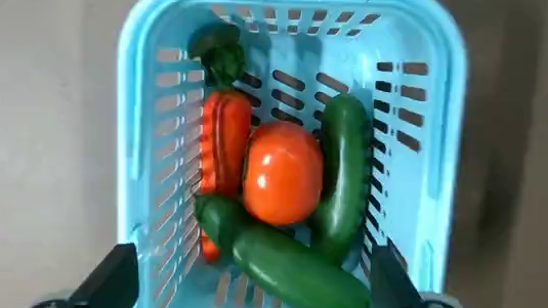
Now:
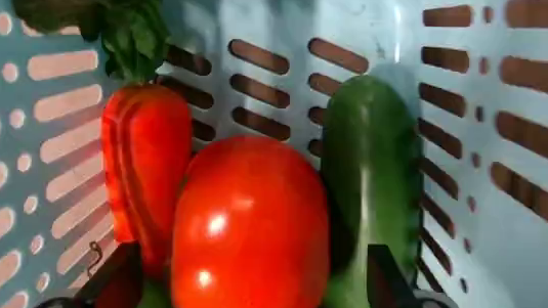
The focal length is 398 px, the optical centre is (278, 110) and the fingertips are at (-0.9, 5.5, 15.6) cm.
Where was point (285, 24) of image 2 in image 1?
[304, 64]
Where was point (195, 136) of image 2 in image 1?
[250, 122]
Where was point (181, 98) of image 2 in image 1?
[247, 100]
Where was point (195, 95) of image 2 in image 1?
[251, 99]
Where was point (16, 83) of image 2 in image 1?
[183, 83]
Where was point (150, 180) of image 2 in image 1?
[229, 140]
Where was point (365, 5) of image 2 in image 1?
[348, 57]
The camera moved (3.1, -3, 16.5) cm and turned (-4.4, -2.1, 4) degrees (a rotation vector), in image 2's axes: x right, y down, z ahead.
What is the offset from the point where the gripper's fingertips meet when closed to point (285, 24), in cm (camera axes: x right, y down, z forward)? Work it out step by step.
In image 1: (304, 64)
Lens distortion: small
Without the rotation = (304, 64) rotated by (4.4, 2.1, -4) degrees = (315, 30)
Shift in x = 315 - 285 = 30 px
Pixels from centre = 315 - 278 = 37 px
Depth = (focal length * move right - pixels from centre * move ahead) / shift = (398 * 3.1 - 37 * 16.5) / 30 = (1233.8 - 610.5) / 30 = 623.3 / 30 = 20.8 cm
Right of the camera = (x - centre x) * depth / focal length = (285 - 278) * 20.8 / 398 = 0.4 cm
Down from the camera = (y - centre y) * depth / focal length = (24 - 110) * 20.8 / 398 = -4.5 cm
From the fingertips = (right, down, depth) - fingertips = (0.4, -4.5, 20.8) - (-0.9, 5.5, 15.6) = (1.3, -10.0, 5.2) cm
Between the fingers? no
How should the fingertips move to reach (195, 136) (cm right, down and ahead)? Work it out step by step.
In image 1: (250, 122)
Lens distortion: small
Without the rotation = (250, 122) rotated by (4.4, 2.1, -4) degrees = (264, 93)
Shift in x = 264 - 195 = 69 px
Pixels from centre = 264 - 278 = -14 px
Depth = (focal length * move right - pixels from centre * move ahead) / shift = (398 * 3.1 - (-14) * 16.5) / 69 = (1233.8 - (-231)) / 69 = 1464.8 / 69 = 21.2 cm
Right of the camera = (x - centre x) * depth / focal length = (195 - 278) * 21.2 / 398 = -4.4 cm
Down from the camera = (y - centre y) * depth / focal length = (136 - 110) * 21.2 / 398 = 1.4 cm
From the fingertips = (right, down, depth) - fingertips = (-4.4, 1.4, 21.2) - (-0.9, 5.5, 15.6) = (-3.5, -4.1, 5.6) cm
Between the fingers? no
